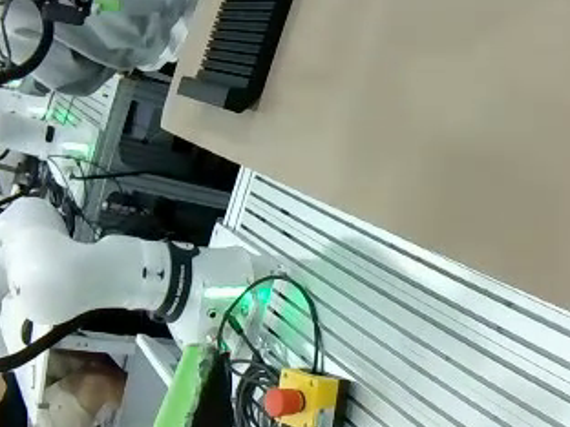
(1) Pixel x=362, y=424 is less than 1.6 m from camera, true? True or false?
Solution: True
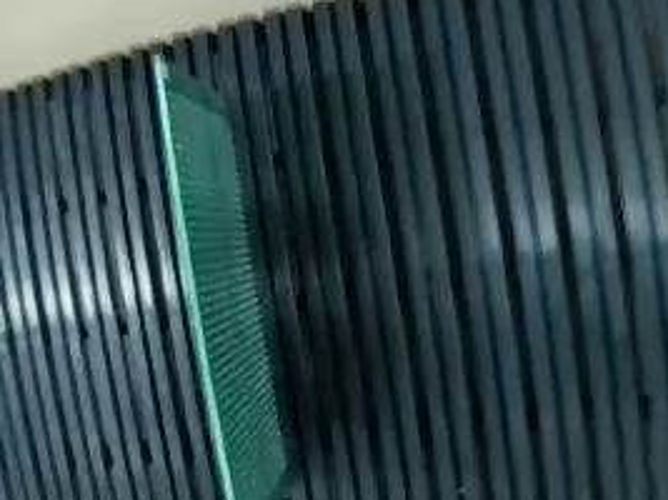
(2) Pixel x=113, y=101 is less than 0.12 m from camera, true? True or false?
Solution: False
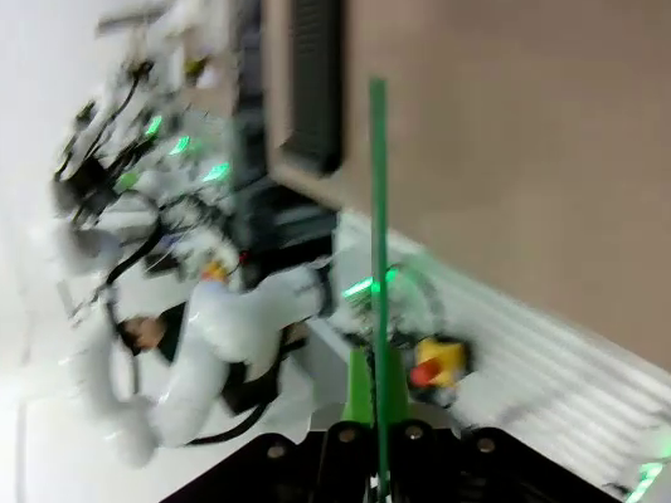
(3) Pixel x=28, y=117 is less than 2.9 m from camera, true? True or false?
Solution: False
